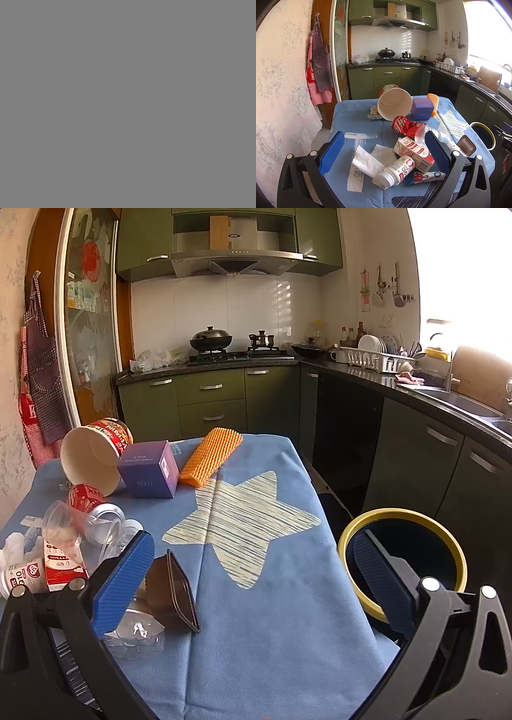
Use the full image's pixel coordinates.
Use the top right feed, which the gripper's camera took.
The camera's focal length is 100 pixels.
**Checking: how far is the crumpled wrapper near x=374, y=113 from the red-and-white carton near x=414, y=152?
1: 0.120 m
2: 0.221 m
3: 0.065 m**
2: 0.221 m

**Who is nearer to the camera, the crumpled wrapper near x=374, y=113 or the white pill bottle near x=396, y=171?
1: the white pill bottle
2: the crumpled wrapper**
1: the white pill bottle

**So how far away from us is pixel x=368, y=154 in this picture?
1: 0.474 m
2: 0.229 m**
2: 0.229 m

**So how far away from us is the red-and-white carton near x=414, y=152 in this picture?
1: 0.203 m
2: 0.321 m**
1: 0.203 m

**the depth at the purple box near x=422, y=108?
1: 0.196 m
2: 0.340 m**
2: 0.340 m

